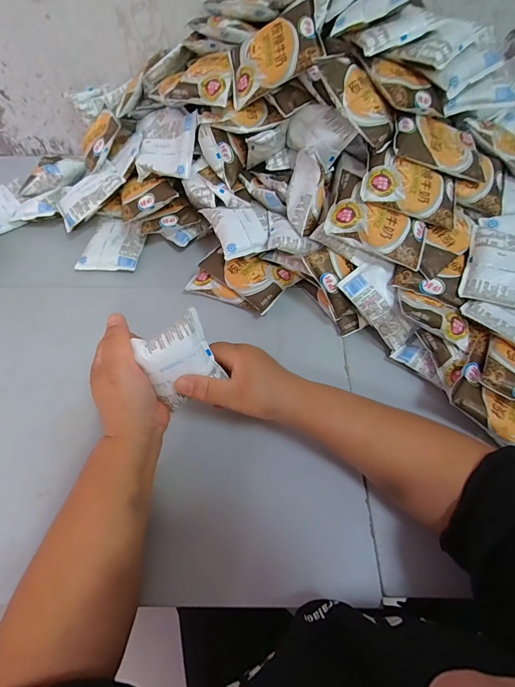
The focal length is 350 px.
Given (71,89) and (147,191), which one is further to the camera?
(71,89)

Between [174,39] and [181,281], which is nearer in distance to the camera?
[181,281]

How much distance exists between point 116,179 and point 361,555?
642mm

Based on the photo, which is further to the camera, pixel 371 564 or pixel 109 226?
pixel 109 226

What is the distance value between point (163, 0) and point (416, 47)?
42.5 centimetres

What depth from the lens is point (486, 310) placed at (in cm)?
42.6

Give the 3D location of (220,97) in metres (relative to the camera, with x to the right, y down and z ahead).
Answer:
(-0.050, -0.334, 0.478)

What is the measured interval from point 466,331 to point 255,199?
1.139ft

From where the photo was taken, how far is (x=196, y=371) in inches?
13.64

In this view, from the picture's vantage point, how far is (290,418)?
0.347 m

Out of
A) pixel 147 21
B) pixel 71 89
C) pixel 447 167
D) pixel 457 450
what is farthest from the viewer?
pixel 71 89

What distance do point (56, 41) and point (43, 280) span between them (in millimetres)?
436

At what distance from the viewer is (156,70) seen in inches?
21.74

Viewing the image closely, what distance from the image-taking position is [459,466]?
1.013 ft

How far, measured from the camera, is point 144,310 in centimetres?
52.3

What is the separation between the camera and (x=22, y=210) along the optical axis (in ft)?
2.033

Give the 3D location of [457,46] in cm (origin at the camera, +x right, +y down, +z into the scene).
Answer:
(24.1, -35.8, 42.6)

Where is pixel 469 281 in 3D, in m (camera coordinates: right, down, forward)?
(0.260, -0.076, 0.434)

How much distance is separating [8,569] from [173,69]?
70.4cm

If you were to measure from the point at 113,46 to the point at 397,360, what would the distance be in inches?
28.34

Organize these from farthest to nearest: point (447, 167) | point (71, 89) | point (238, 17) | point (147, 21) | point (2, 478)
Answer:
point (71, 89) → point (147, 21) → point (238, 17) → point (447, 167) → point (2, 478)

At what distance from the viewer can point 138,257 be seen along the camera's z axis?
0.582 meters

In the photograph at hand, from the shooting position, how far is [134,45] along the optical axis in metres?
0.624
